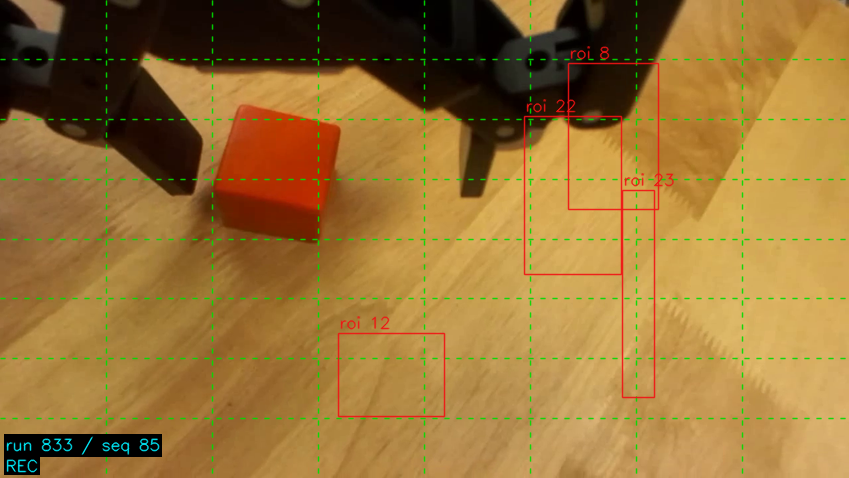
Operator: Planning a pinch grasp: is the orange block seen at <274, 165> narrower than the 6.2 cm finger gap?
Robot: yep
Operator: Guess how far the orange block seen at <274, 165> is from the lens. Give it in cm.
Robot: 15.1 cm
